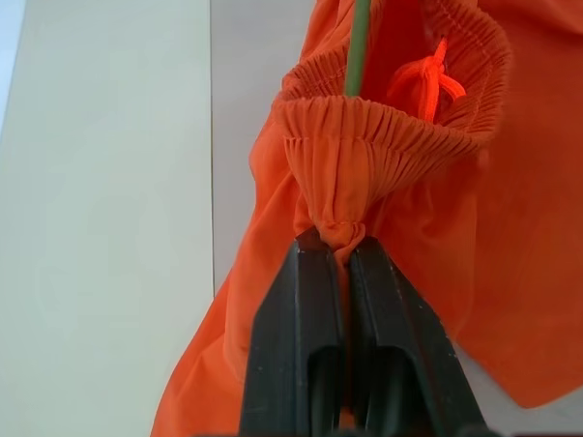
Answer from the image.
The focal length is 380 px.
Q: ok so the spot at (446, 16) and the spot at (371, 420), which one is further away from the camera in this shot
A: The spot at (446, 16).
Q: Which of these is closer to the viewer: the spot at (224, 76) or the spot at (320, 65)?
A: The spot at (320, 65).
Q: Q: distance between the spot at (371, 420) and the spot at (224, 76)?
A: 13.2 in.
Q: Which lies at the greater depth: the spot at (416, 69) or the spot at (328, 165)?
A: The spot at (416, 69).
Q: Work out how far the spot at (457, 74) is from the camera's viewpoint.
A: 4.4 in.
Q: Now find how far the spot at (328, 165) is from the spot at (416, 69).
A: 2.4 in.
